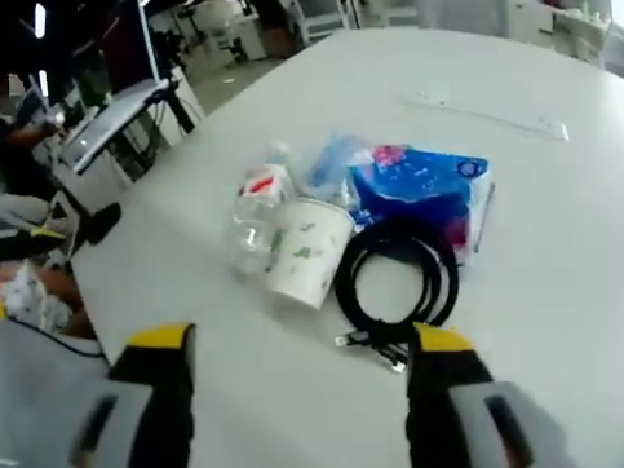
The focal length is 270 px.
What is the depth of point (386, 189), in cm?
24.7
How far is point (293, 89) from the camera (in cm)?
58.5
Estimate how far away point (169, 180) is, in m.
0.478
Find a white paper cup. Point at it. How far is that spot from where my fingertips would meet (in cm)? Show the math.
Where the fingertips would meet: at (319, 319), depth ~ 12.8 cm
White paper cup: at (314, 232), depth ~ 21.4 cm
Forward = object depth - fingertip depth = 21.4 - 12.8 = 8.6 cm
Right of the fingertips ~ 0.3 cm
Down from the fingertips ~ -3.7 cm
Straight-line distance = sqrt(forward**2 + right**2 + down**2) = sqrt(8.6**2 + 0.3**2 + (-3.7)**2) = 9.4 cm
